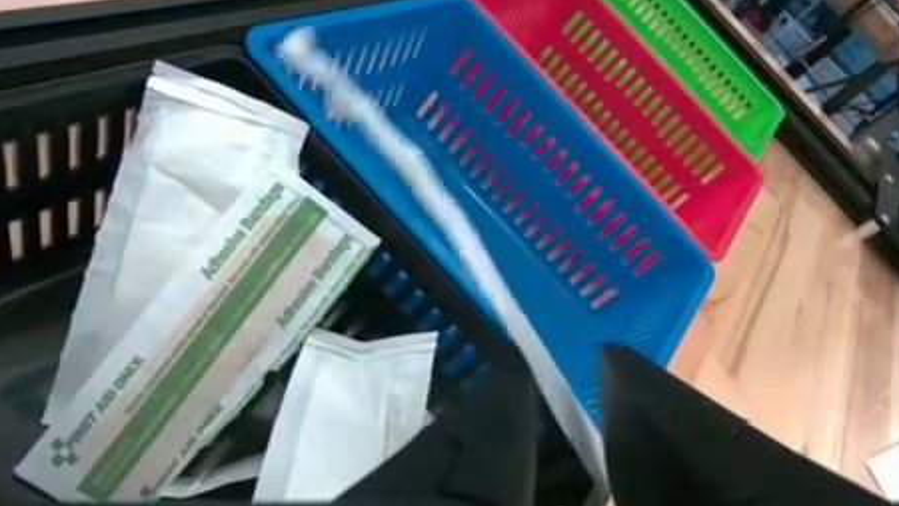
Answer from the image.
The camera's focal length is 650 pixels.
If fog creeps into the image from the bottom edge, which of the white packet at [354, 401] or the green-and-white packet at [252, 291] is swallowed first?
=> The white packet.
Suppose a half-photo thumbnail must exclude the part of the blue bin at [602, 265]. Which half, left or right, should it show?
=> Left.
